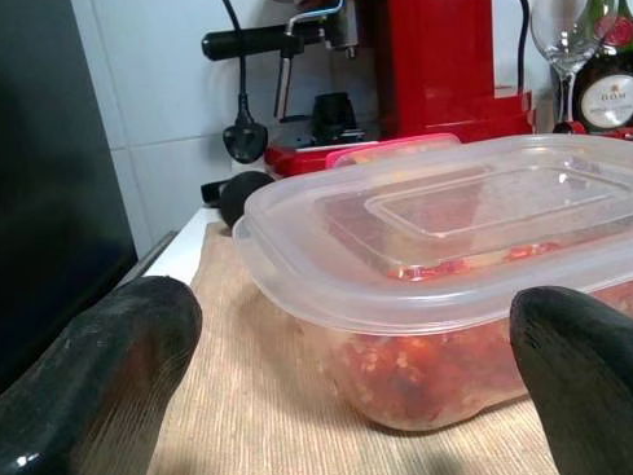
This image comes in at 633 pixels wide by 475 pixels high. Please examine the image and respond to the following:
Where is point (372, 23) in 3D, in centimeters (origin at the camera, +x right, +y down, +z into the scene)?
(5.4, -20.8, 51.9)

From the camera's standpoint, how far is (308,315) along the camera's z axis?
0.132m

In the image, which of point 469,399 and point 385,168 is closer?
point 469,399

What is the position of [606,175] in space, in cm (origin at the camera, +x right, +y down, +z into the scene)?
(12.3, -2.6, 22.6)

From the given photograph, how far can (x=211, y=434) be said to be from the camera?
6.78 inches

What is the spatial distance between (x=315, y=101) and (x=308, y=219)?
1.452 feet

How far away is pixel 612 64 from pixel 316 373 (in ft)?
1.676

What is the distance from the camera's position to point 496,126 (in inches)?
18.88

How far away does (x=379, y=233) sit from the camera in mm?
184

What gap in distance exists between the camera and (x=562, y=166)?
25.1 centimetres

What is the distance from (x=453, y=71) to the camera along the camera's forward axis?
47.1cm

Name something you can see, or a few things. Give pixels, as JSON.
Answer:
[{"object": "wine glass", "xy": [562, 14]}]

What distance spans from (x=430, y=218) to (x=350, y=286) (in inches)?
2.95

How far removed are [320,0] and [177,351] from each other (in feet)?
1.539

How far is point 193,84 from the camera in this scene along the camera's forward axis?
664 millimetres

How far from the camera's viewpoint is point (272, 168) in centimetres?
54.4

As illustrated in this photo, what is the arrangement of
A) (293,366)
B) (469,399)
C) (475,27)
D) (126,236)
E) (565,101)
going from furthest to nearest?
(126,236) > (565,101) > (475,27) > (293,366) > (469,399)

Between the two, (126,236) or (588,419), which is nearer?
(588,419)
